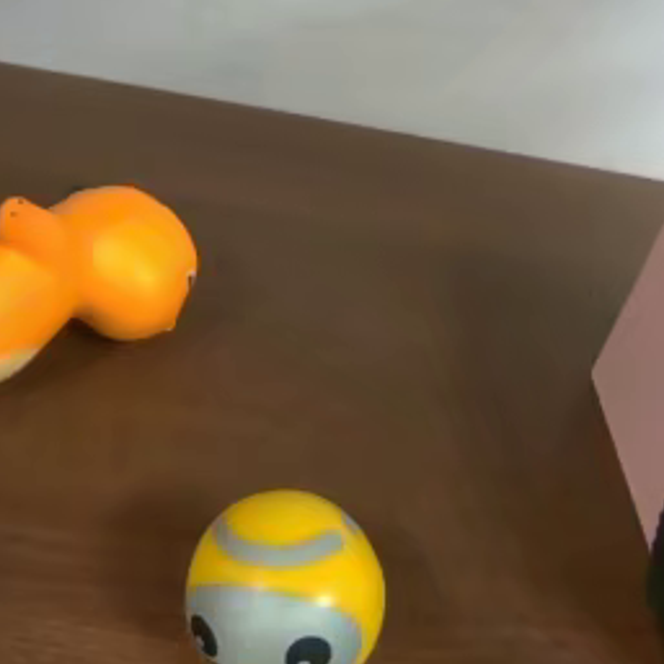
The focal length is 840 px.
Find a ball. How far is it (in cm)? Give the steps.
Location: (285, 595)
Edge pixels: (187, 595), (383, 595)
Size in pixels = 383 - 187 = 196 px
Actual size ≈ 5.7 cm
Distance from the camera = focal length × actual size / size in pixels = 840 × 5.7 / 196 = 24.4 cm
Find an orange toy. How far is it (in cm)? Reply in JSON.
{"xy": [14, 285], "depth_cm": 31.8}
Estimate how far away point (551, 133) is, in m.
0.623
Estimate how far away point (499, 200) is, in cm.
55.9
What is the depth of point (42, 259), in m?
0.330
